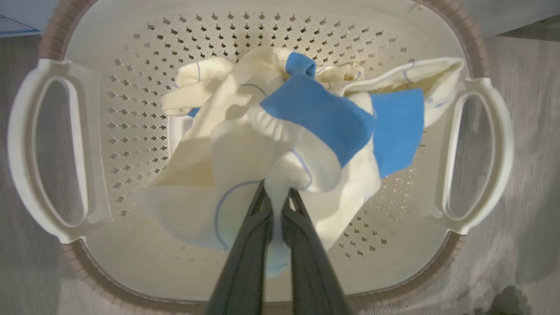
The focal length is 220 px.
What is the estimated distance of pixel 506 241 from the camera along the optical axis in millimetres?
382

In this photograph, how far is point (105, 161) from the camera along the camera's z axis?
193 millimetres

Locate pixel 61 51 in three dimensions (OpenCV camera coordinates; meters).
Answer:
(-0.155, -0.073, 0.143)

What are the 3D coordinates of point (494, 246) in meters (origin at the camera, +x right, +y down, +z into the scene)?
(0.407, 0.175, 0.380)

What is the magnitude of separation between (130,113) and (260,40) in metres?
0.151

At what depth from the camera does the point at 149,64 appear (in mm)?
207

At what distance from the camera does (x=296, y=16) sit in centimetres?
16.2

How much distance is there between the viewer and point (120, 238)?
187mm

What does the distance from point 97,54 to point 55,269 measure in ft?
1.099

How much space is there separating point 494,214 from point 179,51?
56.0 centimetres

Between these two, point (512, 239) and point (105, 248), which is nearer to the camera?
point (105, 248)

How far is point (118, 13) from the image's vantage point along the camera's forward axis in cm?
14.9

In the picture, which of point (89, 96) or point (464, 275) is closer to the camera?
point (89, 96)

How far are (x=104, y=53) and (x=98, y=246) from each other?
0.161 metres

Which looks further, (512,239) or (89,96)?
(512,239)

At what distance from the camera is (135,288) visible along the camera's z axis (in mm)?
162

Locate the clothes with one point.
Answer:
[315, 118]

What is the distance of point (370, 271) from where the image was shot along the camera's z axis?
18.1cm
